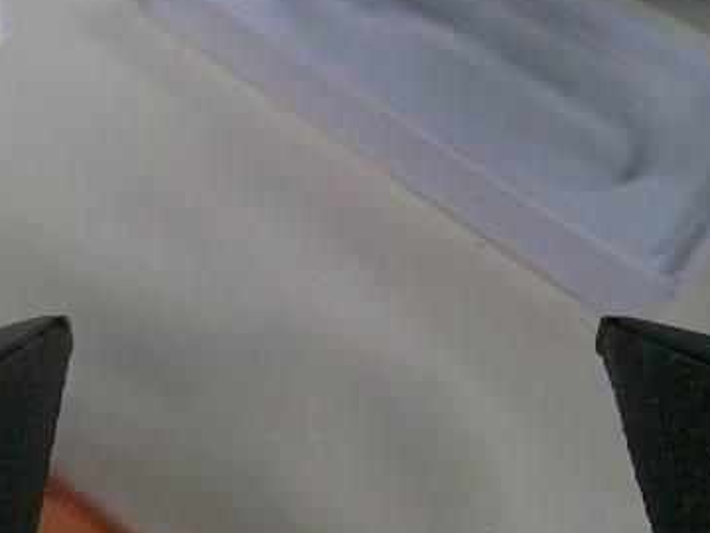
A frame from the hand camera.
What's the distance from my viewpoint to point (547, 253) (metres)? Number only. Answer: 0.218
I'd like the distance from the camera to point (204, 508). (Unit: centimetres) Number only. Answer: 15.9
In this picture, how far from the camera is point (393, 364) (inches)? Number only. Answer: 7.5
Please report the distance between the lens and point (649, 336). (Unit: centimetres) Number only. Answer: 9.5
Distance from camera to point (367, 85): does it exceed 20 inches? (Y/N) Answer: N
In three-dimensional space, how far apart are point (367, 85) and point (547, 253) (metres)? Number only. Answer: 0.079
